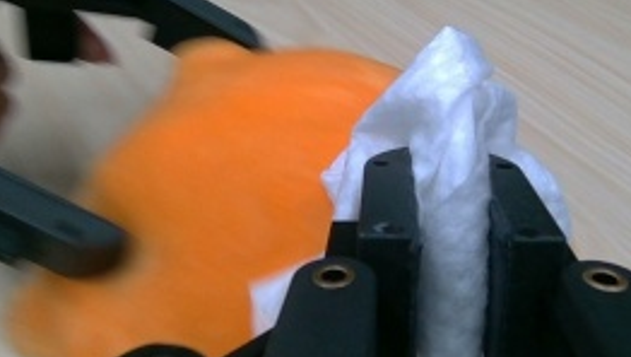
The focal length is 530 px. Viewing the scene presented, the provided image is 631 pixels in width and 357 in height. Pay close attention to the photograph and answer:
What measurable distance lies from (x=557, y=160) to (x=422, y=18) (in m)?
0.144

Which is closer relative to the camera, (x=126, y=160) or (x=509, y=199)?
(x=509, y=199)

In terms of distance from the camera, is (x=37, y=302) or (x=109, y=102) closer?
(x=37, y=302)

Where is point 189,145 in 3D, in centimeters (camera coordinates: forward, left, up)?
(13.0, 3.0, 0.8)

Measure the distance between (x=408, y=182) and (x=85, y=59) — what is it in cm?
15.5

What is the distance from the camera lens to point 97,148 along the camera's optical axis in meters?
0.266

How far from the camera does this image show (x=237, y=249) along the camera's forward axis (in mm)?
112

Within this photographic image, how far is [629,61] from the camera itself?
29.5 centimetres

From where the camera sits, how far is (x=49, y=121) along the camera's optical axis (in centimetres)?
28.1

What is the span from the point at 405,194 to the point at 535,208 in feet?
0.066

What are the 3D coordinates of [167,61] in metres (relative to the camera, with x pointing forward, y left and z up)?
(0.313, 0.084, 0.068)

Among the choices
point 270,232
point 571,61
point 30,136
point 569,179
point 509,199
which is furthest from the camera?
point 571,61

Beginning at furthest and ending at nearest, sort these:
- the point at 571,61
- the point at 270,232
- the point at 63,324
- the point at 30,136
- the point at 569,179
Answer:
the point at 571,61
the point at 30,136
the point at 569,179
the point at 63,324
the point at 270,232

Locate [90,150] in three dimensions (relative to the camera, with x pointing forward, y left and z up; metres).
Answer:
(0.265, 0.106, 0.014)

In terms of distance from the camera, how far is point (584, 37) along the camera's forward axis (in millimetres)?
314

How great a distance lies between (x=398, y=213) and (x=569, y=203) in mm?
180

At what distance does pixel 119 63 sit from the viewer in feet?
1.029

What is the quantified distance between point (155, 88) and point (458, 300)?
9.91 inches

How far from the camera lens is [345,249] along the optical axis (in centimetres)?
7.8

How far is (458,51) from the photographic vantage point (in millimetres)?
102

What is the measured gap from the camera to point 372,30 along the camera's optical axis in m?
0.328

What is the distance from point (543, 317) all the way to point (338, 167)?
0.172 ft

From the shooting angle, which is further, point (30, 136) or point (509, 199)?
point (30, 136)
